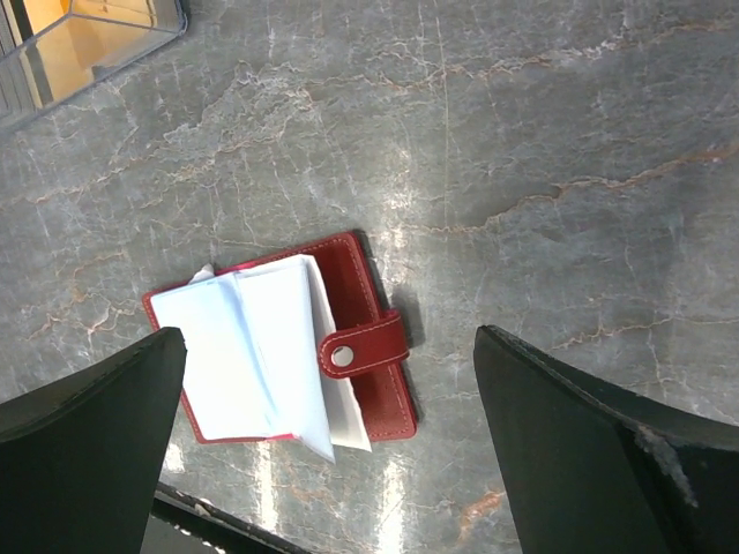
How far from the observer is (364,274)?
0.232 m

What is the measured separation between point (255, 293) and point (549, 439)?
177mm

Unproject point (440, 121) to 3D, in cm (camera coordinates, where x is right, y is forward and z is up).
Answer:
(2.8, 20.6, 6.3)

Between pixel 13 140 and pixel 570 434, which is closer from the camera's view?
pixel 570 434

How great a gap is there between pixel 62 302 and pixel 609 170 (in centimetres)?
35.9

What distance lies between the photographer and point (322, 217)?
0.789 ft

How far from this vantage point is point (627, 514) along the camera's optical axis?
0.249 ft

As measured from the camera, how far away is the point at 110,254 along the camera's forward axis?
1.033 feet

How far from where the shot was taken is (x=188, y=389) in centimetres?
30.4

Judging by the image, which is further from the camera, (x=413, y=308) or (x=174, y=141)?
(x=174, y=141)

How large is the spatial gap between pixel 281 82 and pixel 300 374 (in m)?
0.138

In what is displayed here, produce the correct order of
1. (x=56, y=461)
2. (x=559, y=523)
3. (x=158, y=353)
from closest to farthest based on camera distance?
(x=56, y=461) < (x=559, y=523) < (x=158, y=353)

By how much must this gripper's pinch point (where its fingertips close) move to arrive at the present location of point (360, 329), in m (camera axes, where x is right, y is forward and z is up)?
(0.008, 0.065, -0.005)

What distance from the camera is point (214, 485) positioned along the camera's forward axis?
33.0cm

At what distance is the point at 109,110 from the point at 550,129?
24.2 centimetres

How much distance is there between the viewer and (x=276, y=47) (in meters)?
0.227

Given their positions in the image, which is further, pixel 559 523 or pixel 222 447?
pixel 222 447

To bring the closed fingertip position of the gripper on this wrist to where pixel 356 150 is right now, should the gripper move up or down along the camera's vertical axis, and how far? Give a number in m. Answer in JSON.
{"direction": "up", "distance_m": 0.074}

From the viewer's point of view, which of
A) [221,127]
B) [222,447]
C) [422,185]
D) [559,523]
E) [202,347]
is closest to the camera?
[559,523]

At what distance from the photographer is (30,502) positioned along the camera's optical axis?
0.070 m

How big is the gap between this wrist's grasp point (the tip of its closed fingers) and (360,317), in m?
0.089

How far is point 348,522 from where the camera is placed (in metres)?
0.285

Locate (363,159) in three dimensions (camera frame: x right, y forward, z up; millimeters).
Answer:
(-3, 224, 52)

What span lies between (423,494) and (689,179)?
7.29 inches

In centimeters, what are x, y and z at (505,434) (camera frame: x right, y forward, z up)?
(3.4, 12.6, -3.9)

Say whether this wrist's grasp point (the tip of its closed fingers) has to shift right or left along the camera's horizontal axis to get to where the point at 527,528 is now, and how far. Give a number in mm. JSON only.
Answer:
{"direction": "right", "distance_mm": 47}

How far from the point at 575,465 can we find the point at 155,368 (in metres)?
0.095
